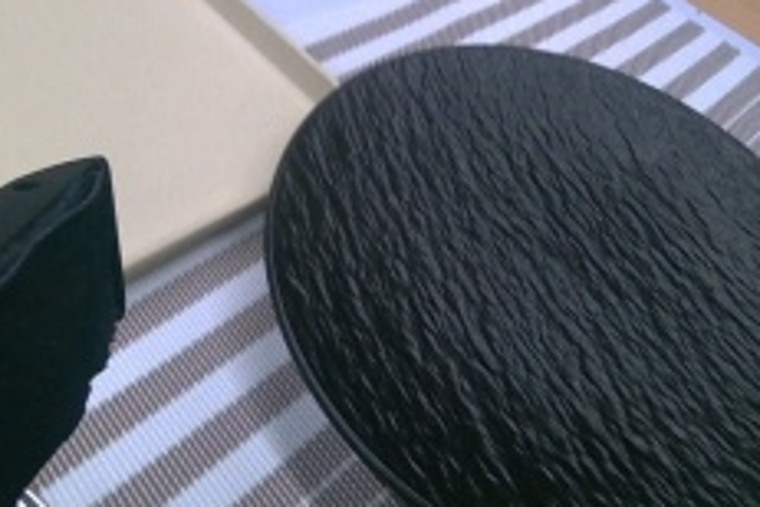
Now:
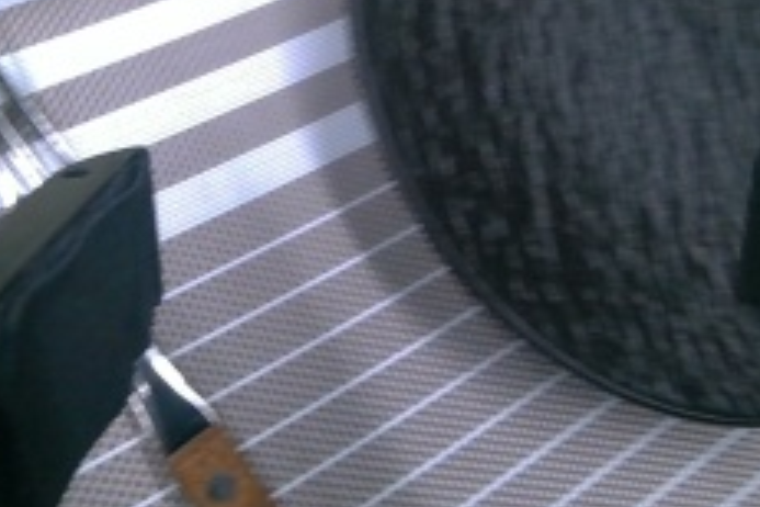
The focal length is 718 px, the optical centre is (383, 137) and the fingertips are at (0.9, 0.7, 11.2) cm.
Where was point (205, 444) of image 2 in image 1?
out of view
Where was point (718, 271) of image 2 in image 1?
[662, 453]
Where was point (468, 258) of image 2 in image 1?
[432, 500]
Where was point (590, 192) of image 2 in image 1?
[526, 413]
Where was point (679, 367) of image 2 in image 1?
out of view
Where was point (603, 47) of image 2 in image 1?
[496, 292]
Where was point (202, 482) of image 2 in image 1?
out of view
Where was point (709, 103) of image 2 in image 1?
[598, 313]
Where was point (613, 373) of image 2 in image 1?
out of view
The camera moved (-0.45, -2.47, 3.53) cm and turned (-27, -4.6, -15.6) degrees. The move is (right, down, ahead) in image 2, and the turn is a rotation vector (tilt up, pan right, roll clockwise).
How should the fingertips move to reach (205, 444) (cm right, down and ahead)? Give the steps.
In image 1: out of view, so can't triangulate
Estimated depth ≈ 15.3 cm
Right of the camera = (x - centre x) × depth / focal length = (205 - 383) × 15.3 / 718 = -3.8 cm
Down from the camera = (y - centre y) × depth / focal length = (444 - 137) × 15.3 / 718 = 6.5 cm
From the fingertips = (right, down, depth) - fingertips = (-3.8, 6.5, 15.3) - (0.9, 0.7, 11.2) = (-4.7, 5.8, 4.1) cm
If I closed now, would that point be between the fingertips? no
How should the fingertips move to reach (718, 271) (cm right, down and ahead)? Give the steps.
In image 1: (662, 453)
Lens distortion: small
Without the rotation = (662, 453) rotated by (27, 4.6, 15.6) degrees = (652, 168)
Shift in y = 168 - 271 = -103 px
Pixels from centre = 168 - 137 = 31 px
Depth = (focal length × move down - pixels from centre × move ahead) / shift = (718 × (-2.47) - 31 × 3.53) / (-103) = (-1773.46 - 109.43) / (-103) = -1882.89 / (-103) = 18.3 cm
Right of the camera = (x - centre x) × depth / focal length = (718 - 383) × 18.3 / 718 = 8.5 cm
Down from the camera = (y - centre y) × depth / focal length = (271 - 137) × 18.3 / 718 = 3.4 cm
From the fingertips = (right, down, depth) - fingertips = (8.5, 3.4, 18.3) - (0.9, 0.7, 11.2) = (7.6, 2.7, 7.1) cm
If I closed now, would that point be between the fingertips? no
